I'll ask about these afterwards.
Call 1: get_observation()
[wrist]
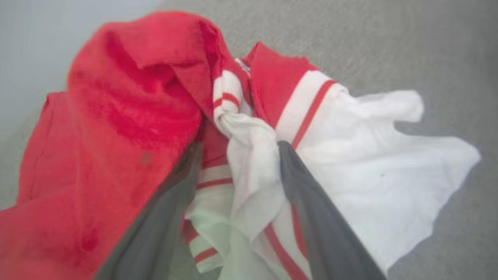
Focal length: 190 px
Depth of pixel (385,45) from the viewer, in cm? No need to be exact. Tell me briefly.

16 centimeters or so.

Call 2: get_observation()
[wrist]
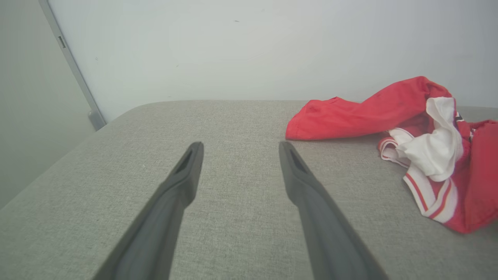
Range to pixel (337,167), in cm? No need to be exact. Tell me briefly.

Roughly 24 centimeters.

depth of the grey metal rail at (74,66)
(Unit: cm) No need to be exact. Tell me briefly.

Close to 68 centimeters.

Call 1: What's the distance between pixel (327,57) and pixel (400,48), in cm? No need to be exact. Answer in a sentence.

My estimate is 7 centimeters.

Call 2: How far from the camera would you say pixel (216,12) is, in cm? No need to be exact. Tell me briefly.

About 54 centimeters.

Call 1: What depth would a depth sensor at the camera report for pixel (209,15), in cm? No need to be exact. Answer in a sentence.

The camera is 18 centimeters from pixel (209,15).

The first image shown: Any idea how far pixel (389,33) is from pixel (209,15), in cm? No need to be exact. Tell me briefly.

Roughly 17 centimeters.

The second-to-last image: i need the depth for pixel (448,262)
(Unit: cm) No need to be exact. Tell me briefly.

Maybe 11 centimeters.

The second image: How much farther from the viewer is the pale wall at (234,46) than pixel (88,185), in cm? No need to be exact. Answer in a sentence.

The pale wall at (234,46) sits 33 centimeters further back.

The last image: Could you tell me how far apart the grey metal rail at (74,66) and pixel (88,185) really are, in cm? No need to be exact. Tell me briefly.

~68 centimeters

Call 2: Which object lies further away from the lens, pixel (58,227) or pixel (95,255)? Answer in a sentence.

Pixel (58,227) sits farther back.

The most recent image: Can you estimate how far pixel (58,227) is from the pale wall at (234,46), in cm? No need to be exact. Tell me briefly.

About 56 centimeters apart.

